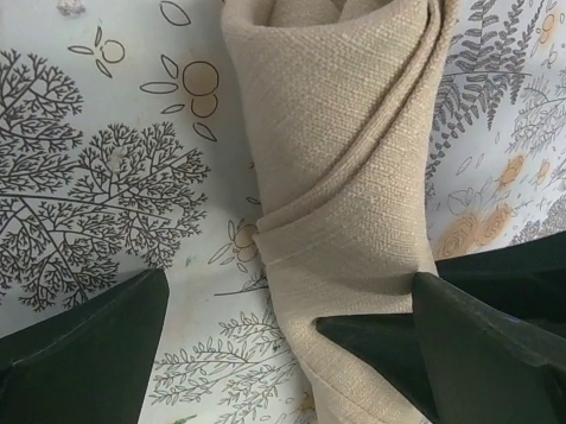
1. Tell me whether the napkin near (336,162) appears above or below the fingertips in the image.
In the image, the napkin near (336,162) is above the fingertips.
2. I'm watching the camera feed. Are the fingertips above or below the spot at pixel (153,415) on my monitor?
In the frame, the fingertips are above the spot at pixel (153,415).
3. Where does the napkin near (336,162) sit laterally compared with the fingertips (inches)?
It comes to 0.5 in to the right.
